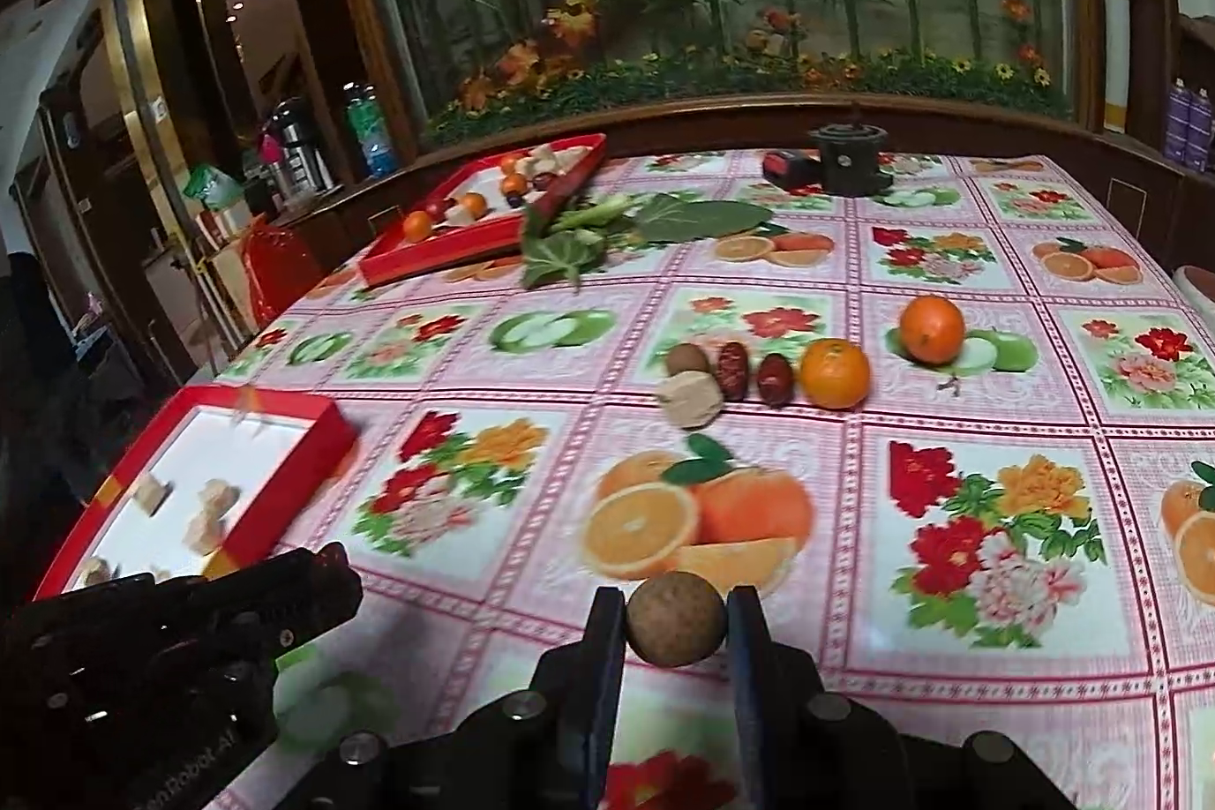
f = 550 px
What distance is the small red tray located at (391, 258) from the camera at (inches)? 17.3 in
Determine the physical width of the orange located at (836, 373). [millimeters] 32 mm
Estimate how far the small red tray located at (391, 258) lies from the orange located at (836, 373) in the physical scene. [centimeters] 43.1 cm
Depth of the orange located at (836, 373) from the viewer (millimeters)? 221 mm
